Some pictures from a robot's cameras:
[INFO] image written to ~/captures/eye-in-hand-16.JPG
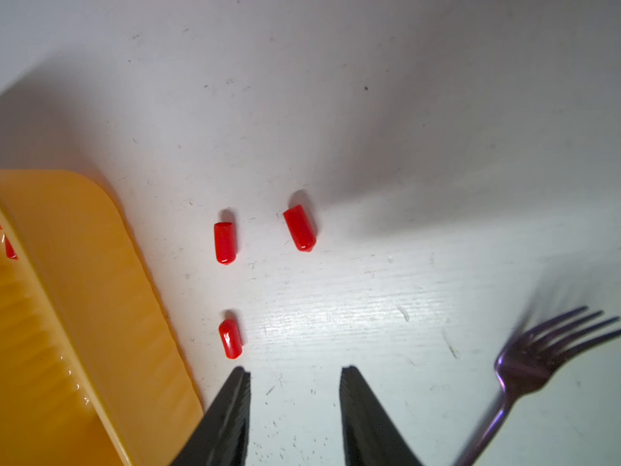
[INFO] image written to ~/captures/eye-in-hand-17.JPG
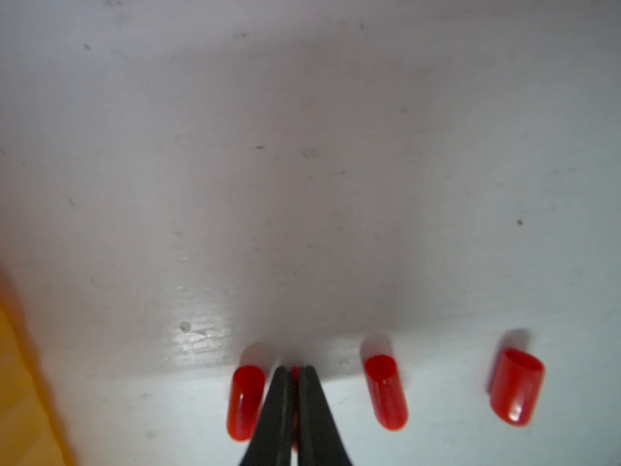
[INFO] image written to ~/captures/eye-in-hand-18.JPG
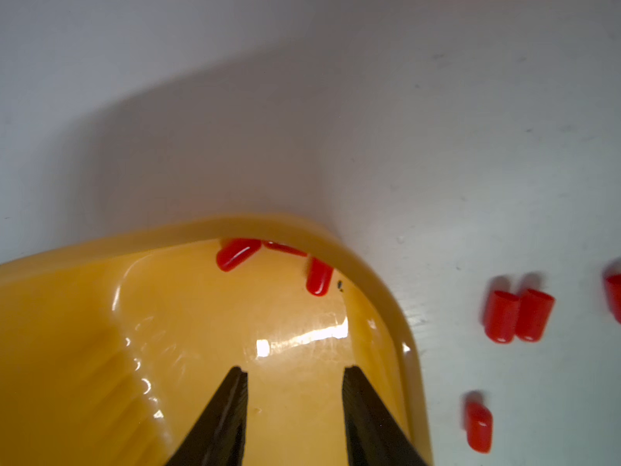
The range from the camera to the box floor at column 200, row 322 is 14.7 centimetres.
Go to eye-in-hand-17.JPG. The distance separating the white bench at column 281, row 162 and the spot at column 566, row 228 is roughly 9.5 centimetres.
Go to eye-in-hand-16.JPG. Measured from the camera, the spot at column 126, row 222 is 17.4 centimetres away.
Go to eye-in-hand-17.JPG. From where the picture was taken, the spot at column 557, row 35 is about 7.7 centimetres away.
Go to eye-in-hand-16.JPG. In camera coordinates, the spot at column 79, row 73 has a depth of 15.2 centimetres.
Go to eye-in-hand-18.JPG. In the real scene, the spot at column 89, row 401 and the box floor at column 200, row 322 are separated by 7.0 centimetres, point to point.
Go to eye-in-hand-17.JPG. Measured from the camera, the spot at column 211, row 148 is 7.5 centimetres away.
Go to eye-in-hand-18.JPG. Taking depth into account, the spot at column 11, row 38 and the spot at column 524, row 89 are 24.2 centimetres apart.
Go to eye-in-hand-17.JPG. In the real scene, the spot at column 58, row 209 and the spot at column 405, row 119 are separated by 10.8 centimetres, point to point.
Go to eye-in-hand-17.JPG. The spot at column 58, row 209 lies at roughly 7.5 centimetres from the camera.
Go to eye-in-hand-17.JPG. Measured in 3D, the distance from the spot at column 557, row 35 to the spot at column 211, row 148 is 10.1 centimetres.
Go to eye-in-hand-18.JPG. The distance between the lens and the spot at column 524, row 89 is 11.8 centimetres.
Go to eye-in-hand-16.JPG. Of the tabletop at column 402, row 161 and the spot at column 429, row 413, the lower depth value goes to the tabletop at column 402, row 161.
